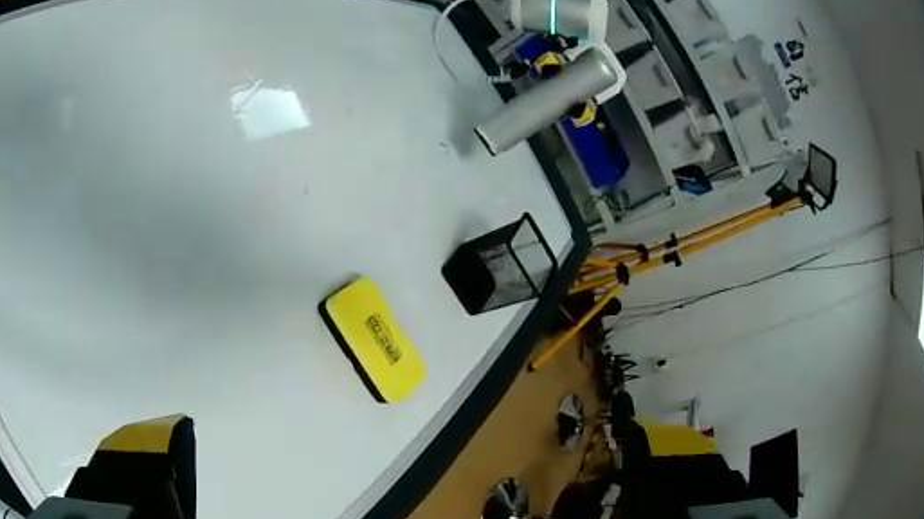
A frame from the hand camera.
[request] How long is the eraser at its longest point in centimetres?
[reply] The longest visible dimension of the eraser is 11.4cm.
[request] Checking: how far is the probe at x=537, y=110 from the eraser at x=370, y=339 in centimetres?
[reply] Measured point to point, the probe and the eraser are 31.1cm apart.
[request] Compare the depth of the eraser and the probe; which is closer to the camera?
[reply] For the eraser versus the probe, closer to the camera is the eraser.
